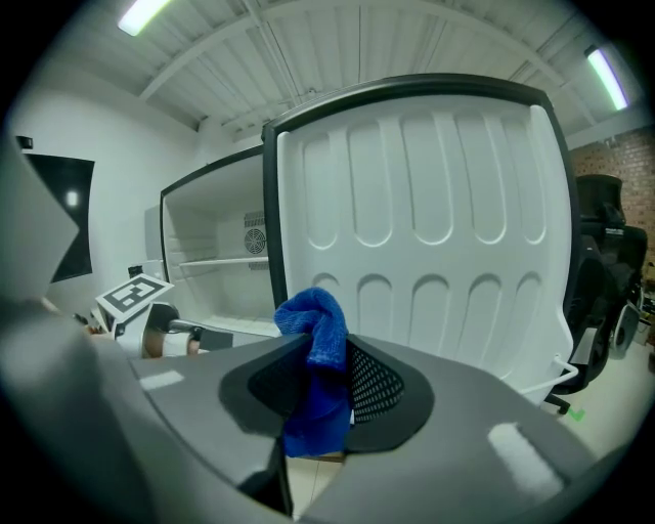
From the viewpoint, the spot at <241, 280> is farther than the spot at <425, 324> by approximately 368 mm.
From the viewpoint, the spot at <253, 143> is farther than the spot at <447, 272> by approximately 2003 mm.
From the viewpoint, the spot at <469, 275> is farther than the cloth located at <312, 312> by approximately 32 mm.
From the camera's viewpoint, the closer of the spot at <351, 149> and the spot at <349, 340> is the spot at <349, 340>.
Between the spot at <351, 149> and the cloth located at <312, 312>, the distance is 170 mm.
The real-world distance between the spot at <349, 340> and the spot at <447, 272> is approximately 125 mm.
